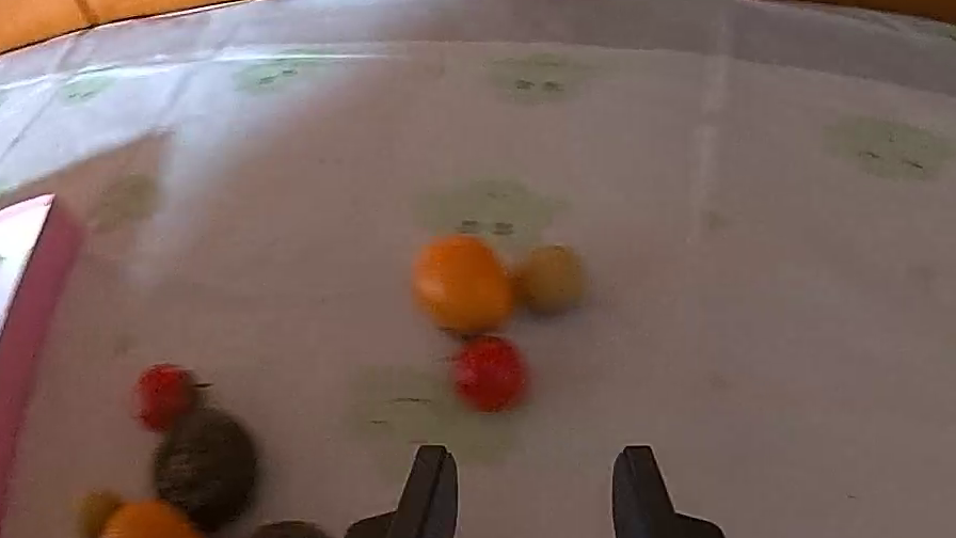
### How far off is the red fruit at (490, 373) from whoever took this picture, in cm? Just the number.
21.5

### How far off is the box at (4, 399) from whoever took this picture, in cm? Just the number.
22.9

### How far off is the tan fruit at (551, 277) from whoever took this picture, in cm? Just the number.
23.4

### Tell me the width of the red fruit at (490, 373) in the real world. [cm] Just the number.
2.5

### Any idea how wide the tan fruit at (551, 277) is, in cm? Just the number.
2.6

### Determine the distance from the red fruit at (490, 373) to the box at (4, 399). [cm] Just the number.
23.4

